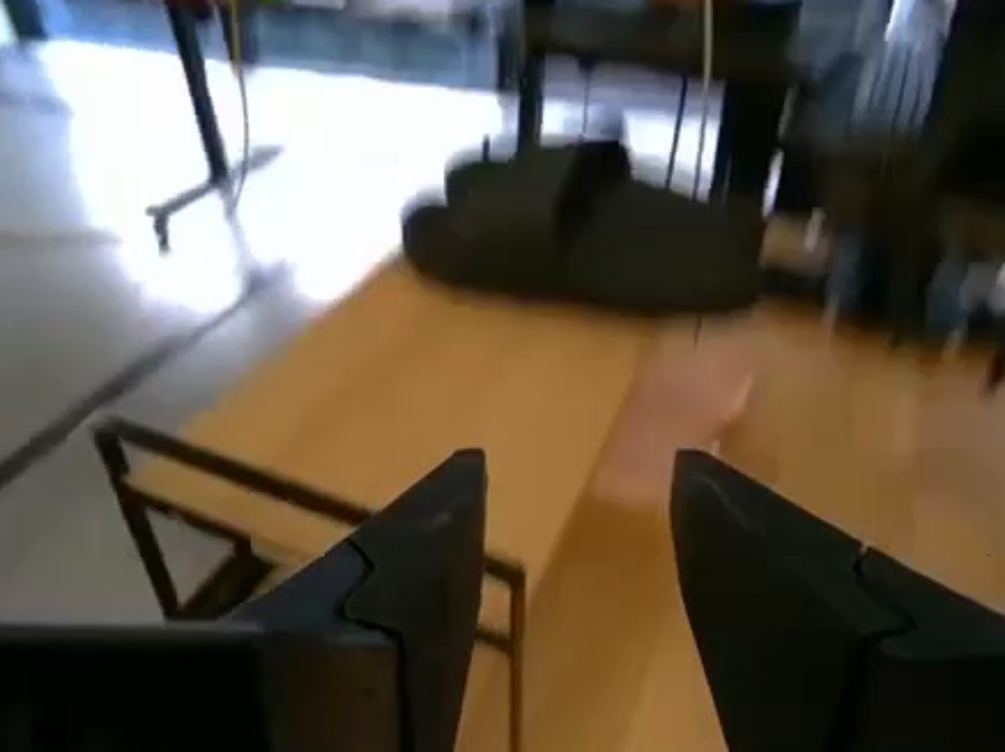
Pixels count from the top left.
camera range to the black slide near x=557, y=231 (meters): 0.44
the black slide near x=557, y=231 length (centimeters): 19
